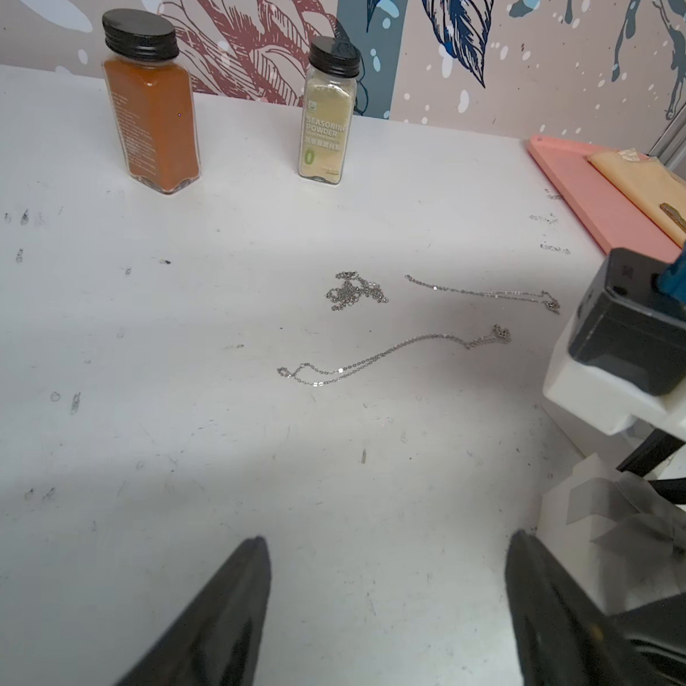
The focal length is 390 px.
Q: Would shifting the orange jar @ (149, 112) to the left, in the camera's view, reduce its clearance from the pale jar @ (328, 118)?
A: No.
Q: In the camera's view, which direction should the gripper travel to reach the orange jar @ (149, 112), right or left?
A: Left.
